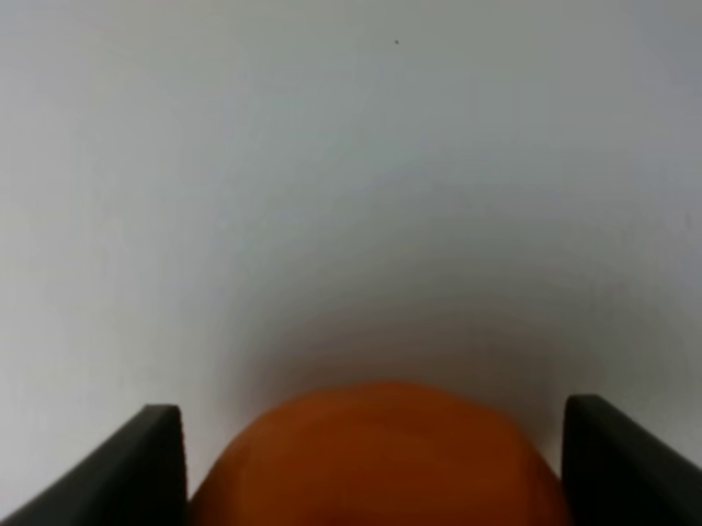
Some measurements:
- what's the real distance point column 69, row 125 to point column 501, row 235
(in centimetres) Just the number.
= 9.1
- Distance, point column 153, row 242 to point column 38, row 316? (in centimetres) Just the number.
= 3.0
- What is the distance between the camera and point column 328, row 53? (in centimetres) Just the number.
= 13.2
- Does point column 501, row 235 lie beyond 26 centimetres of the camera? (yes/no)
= no
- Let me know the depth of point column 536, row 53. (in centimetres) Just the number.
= 13.2
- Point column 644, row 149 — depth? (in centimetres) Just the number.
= 13.4
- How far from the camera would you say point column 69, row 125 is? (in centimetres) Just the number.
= 13.8
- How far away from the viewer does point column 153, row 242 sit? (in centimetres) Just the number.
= 14.1
